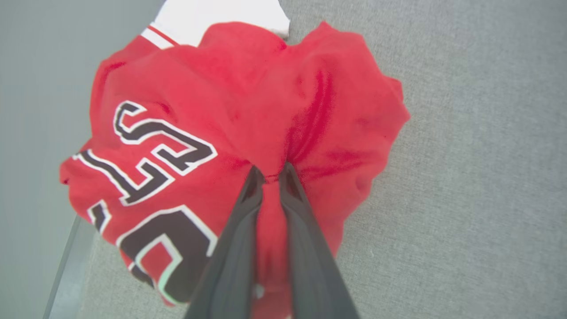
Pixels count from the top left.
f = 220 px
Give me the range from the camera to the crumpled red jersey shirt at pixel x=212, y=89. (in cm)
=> 13
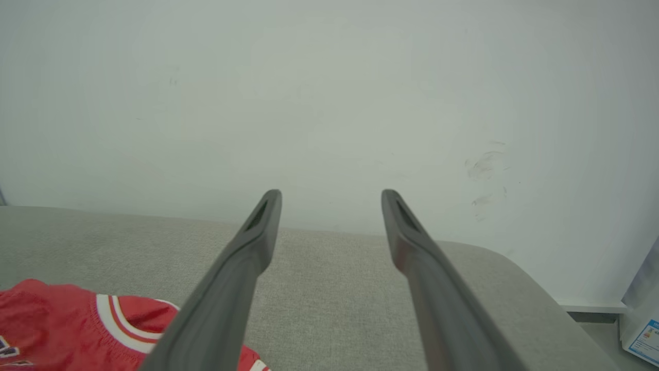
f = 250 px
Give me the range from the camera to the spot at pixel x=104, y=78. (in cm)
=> 59
